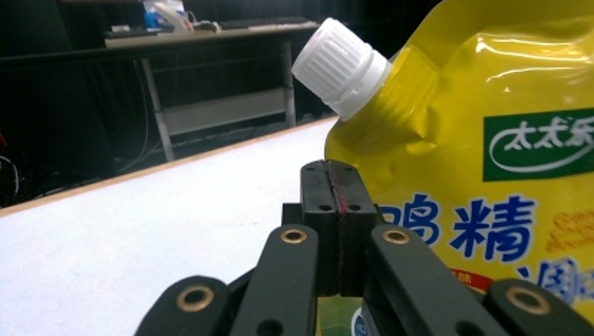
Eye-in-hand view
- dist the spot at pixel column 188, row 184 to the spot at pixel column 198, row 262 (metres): 0.14
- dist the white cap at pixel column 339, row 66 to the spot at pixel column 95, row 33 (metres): 1.55
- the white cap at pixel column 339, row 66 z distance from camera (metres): 0.12
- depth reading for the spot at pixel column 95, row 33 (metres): 1.30
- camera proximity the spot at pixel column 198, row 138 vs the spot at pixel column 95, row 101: spot at pixel column 95, row 101
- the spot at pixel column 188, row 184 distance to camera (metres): 0.40
